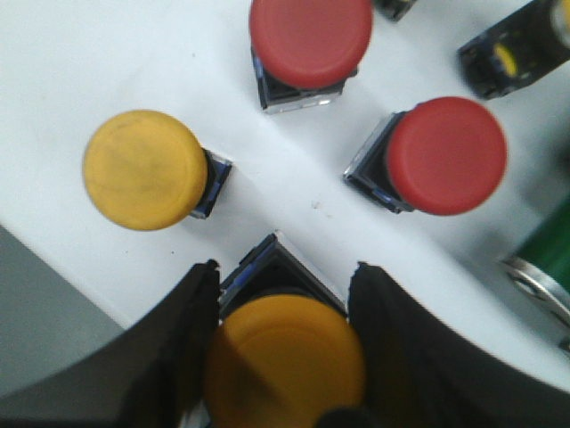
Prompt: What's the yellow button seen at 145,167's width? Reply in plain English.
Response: Edge to edge, the yellow button seen at 145,167 spans 3.8 cm.

